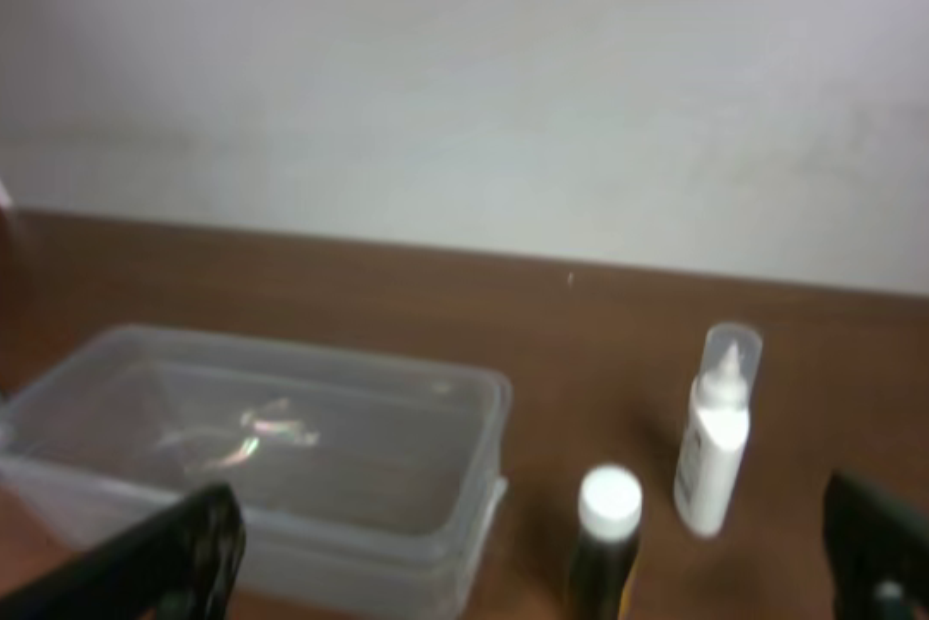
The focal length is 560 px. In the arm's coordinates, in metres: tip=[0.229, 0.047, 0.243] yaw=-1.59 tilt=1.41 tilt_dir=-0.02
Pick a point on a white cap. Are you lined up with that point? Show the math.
White cap: at (611, 488)
Spot straight below the gripper: below the picture
Offset right in the picture ~ 0.045 m
Offset up in the picture ~ 0.117 m
Picture right, in the arm's axes = (cos(yaw), sin(yaw)) = (cos(-1.59), sin(-1.59)) = (-0.019, -1.000)
Picture up, in the arm's axes = (-sin(yaw), cos(yaw)) = (1.000, -0.019)
Move = offset right * picture right + offset up * picture up = 0.045 * (-0.019, -1.000) + 0.117 * (1.000, -0.019) = (0.116, -0.047) m
Goal = tip + move = (0.229, 0.047) + (0.116, -0.047) = (0.345, 0.000) m
Length of the move = sqrt(0.116**2 + (-0.047)**2) = 0.125 m
Lined up (within 0.02 m)? 0.125 >= 0.02, so no
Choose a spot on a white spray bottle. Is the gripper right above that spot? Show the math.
White spray bottle: at (718, 427)
Spot straight below the gripper: below the picture
Offset right in the picture ~ 0.116 m
Offset up in the picture ~ 0.171 m
Picture right, in the arm's axes = (cos(yaw), sin(yaw)) = (cos(-1.59), sin(-1.59)) = (-0.019, -1.000)
Picture up, in the arm's axes = (-sin(yaw), cos(yaw)) = (1.000, -0.019)
Move = offset right * picture right + offset up * picture up = 0.116 * (-0.019, -1.000) + 0.171 * (1.000, -0.019) = (0.169, -0.119) m
Goal = tip + move = (0.229, 0.047) + (0.169, -0.119) = (0.398, -0.072) m
Length of the move = sqrt(0.169**2 + (-0.119)**2) = 0.207 m
Lined up (within 0.02 m)? 0.207 >= 0.02, so no
